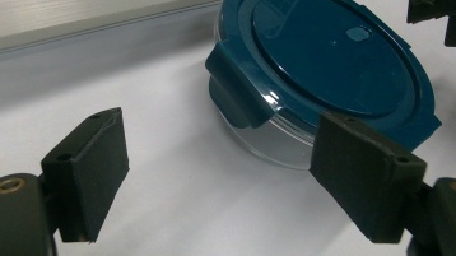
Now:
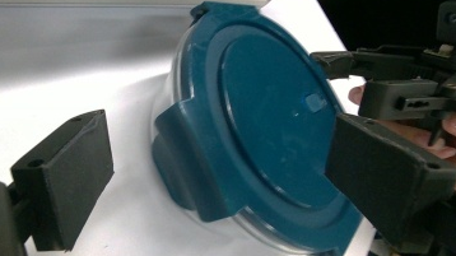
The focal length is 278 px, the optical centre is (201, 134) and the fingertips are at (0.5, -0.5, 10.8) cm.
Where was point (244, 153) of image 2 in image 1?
[279, 70]
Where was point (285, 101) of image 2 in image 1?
[322, 34]
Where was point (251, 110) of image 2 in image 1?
[284, 42]
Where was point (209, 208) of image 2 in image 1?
[258, 116]
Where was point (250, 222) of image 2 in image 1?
[295, 124]
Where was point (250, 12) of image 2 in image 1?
out of view
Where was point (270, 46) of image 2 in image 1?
out of view
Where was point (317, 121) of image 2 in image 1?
[362, 48]
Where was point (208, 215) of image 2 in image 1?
[256, 122]
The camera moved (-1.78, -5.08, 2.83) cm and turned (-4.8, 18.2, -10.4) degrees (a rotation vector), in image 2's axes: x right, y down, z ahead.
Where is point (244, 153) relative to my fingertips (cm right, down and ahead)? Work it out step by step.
Same point in image 1: (279, 70)
Lens distortion: small
Without the rotation = (279, 70) rotated by (4.8, -18.2, 10.4) degrees = (202, 55)
Parallax in y = 55 - 153 = -98 px
Pixels from centre = 55 - 134 = -79 px
Depth = (focal length * move down - pixels from centre * move ahead) / parallax = (278 * (-5.08) - (-79) * 2.83) / (-98) = (-1412.24 - (-223.57)) / (-98) = -1188.67 / (-98) = 12.1 cm
Right of the camera = (x - centre x) * depth / focal length = (244 - 201) * 12.1 / 278 = 1.9 cm
Down from the camera = (y - centre y) * depth / focal length = (153 - 134) * 12.1 / 278 = 0.8 cm
From the fingertips = (right, down, depth) - fingertips = (1.9, 0.8, 12.1) - (0.5, -0.5, 10.8) = (1.4, 1.3, 1.3) cm
If I closed now, would that point be between the fingertips? maybe
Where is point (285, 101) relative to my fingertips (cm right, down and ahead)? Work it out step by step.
Same point in image 1: (322, 34)
Lens distortion: small
Without the rotation = (322, 34) rotated by (4.8, -18.2, 10.4) degrees = (246, 32)
Parallax in y = 32 - 101 = -69 px
Pixels from centre = 32 - 134 = -102 px
Depth = (focal length * move down - pixels from centre * move ahead) / parallax = (278 * (-5.08) - (-102) * 2.83) / (-69) = (-1412.24 - (-288.66)) / (-69) = -1123.58 / (-69) = 16.3 cm
Right of the camera = (x - centre x) * depth / focal length = (285 - 201) * 16.3 / 278 = 4.9 cm
Down from the camera = (y - centre y) * depth / focal length = (101 - 134) * 16.3 / 278 = -1.9 cm
From the fingertips = (right, down, depth) - fingertips = (4.9, -1.9, 16.3) - (0.5, -0.5, 10.8) = (4.4, -1.4, 5.5) cm
If I closed now, would that point be between the fingertips? no
